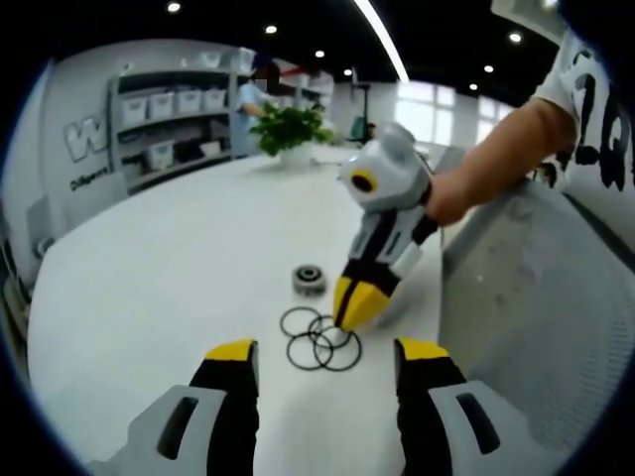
Give me the range from the camera to pixel (222, 317).
1. 1.27 metres
2. 0.38 metres
3. 0.21 metres
4. 0.69 metres
Answer:
3.
depth check: pixel (273, 159) beyond pixel (426, 288)?
1. No
2. Yes
Answer:
2.
how much further back is pixel (244, 70) compared to pixel (437, 387)
1. 1.10 metres
2. 1.80 metres
3. 0.68 metres
Answer:
2.
Estimate how far from the lens pixel (342, 343) is.
1. 0.30 metres
2. 0.19 metres
3. 0.48 metres
4. 0.75 metres
Answer:
2.
